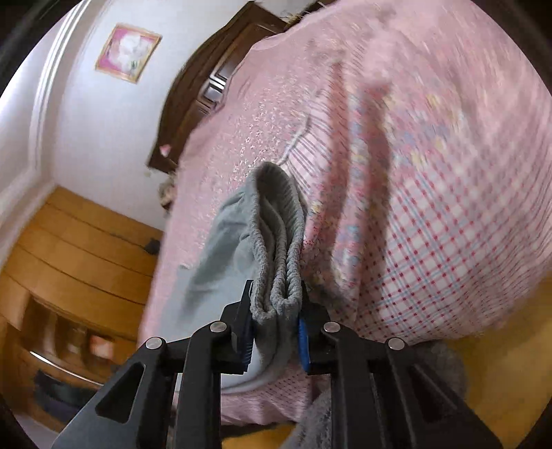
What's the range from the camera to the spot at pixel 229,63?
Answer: about 152.7 cm
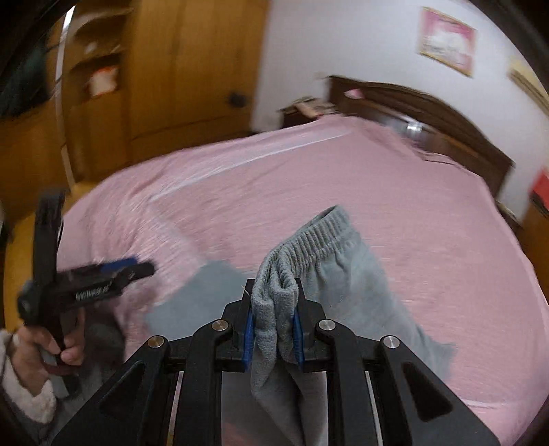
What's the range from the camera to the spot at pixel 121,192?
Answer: about 37.6 cm
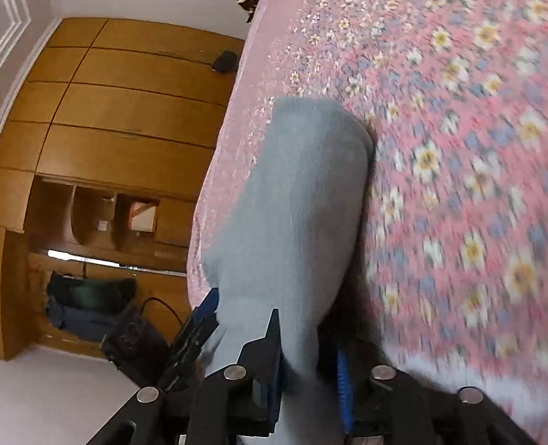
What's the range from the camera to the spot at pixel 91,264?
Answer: about 186.0 cm
